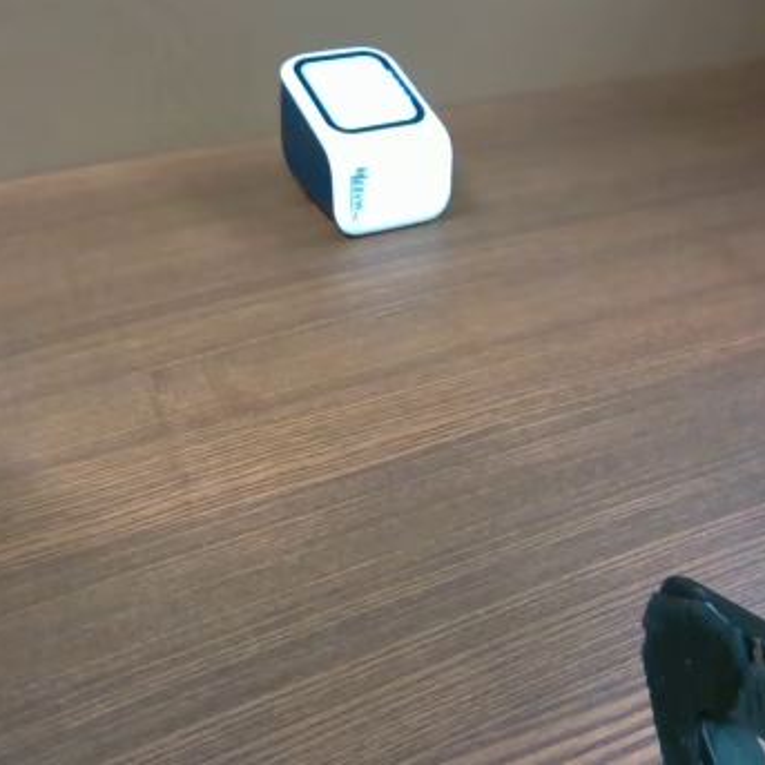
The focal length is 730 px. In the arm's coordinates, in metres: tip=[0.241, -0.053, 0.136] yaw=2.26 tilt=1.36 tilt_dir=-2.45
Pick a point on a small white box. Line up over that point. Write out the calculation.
Small white box: at (360, 128)
Going straight down, the gripper lands: below the image
Offset right in the image ≈ 0.051 m
Offset up in the image ≈ 0.408 m
Image right, in the arm's axes = (cos(yaw), sin(yaw)) = (cos(2.26), sin(2.26)) = (-0.636, 0.772)
Image up, in the arm's axes = (-sin(yaw), cos(yaw)) = (-0.772, -0.636)
Move = offset right * image right + offset up * image up = 0.051 * (-0.636, 0.772) + 0.408 * (-0.772, -0.636) = (-0.347, -0.220) m
Goal = tip + move = (0.241, -0.053) + (-0.347, -0.220) = (-0.106, -0.273) m
Distance to move = sqrt((-0.347)^2 + (-0.220)^2) = 0.411 m
Lined up to begin with (within 0.02 m)? 0.411 >= 0.02, so no
